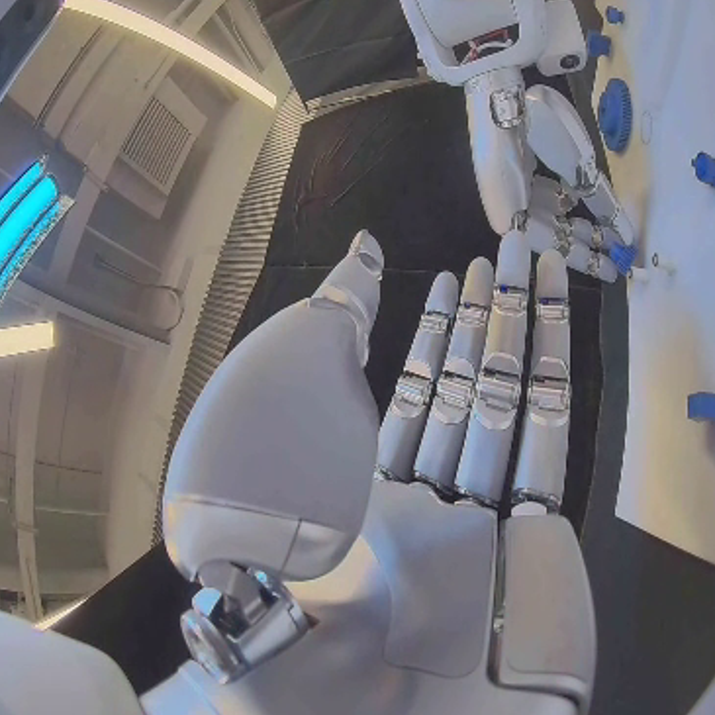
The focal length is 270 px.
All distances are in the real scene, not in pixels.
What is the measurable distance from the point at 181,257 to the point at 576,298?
2202 mm

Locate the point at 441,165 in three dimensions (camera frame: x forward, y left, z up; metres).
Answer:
(0.795, -0.294, 0.527)

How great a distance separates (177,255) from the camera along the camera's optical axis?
1.641m

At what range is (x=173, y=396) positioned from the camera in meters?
1.466

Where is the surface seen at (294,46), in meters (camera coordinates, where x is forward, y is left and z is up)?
(0.936, 0.317, 1.230)

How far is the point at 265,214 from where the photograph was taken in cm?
132.4

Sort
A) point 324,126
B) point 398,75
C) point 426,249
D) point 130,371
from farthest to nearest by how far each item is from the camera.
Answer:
point 130,371, point 324,126, point 398,75, point 426,249

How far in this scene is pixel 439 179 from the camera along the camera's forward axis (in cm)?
79.0

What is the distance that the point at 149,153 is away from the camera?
1391 mm

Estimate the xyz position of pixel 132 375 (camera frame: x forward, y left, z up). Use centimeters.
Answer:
(153.1, 162.9, -14.1)

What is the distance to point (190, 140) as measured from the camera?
163.0cm

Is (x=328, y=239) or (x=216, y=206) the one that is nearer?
(x=328, y=239)

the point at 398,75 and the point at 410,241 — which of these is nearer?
the point at 410,241

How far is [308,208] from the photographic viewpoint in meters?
1.119

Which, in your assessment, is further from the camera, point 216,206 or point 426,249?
point 216,206

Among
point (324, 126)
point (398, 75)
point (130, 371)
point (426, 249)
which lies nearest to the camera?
point (426, 249)

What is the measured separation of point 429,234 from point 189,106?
219.5cm

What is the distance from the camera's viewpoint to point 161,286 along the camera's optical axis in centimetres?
165.8

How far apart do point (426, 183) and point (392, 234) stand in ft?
0.623

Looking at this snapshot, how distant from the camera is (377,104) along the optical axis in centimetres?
103.5

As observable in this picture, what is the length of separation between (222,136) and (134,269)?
3.764ft

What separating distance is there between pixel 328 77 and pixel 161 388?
1.861 meters

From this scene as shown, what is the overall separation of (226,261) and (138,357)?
94.8 cm
